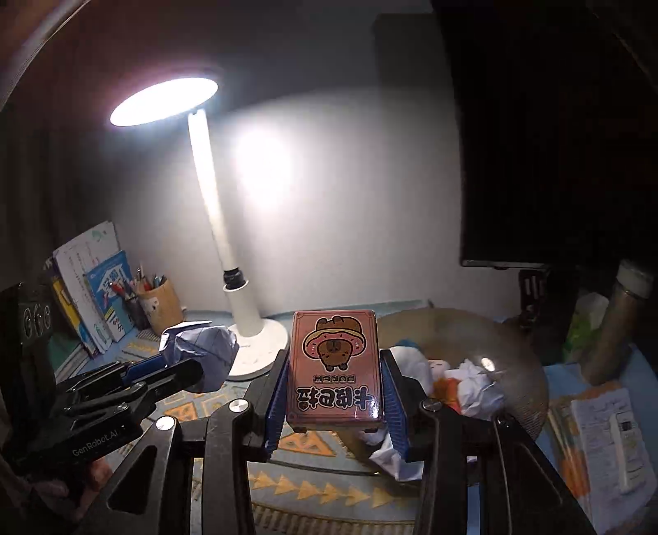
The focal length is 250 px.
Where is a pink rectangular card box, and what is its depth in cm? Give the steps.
Position in the image: (334, 383)
Endpoints: (290, 371), (379, 369)
Apparent size = √((379 - 290)² + (371 - 369)²) = 89 px
True size ≈ 3.8 cm
Distance = focal length · true size / apparent size = 250 · 3.8 / 89 = 10.7 cm
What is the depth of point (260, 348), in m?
0.422
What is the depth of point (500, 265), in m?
0.276
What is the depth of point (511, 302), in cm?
40.4
